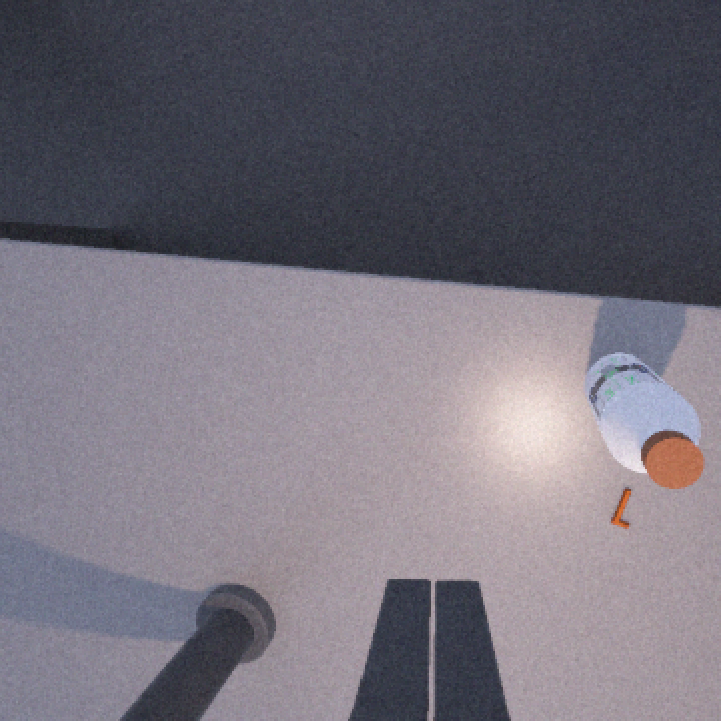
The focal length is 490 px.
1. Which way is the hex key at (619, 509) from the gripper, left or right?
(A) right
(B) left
A
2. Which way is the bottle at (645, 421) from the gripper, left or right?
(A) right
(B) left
A
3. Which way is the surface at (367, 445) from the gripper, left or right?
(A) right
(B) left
B
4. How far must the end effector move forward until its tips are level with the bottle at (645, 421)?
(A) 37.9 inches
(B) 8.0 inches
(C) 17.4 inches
B
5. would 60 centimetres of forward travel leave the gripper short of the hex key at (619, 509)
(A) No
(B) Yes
A
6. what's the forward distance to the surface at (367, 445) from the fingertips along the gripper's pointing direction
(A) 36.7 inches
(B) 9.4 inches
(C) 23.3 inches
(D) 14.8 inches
D
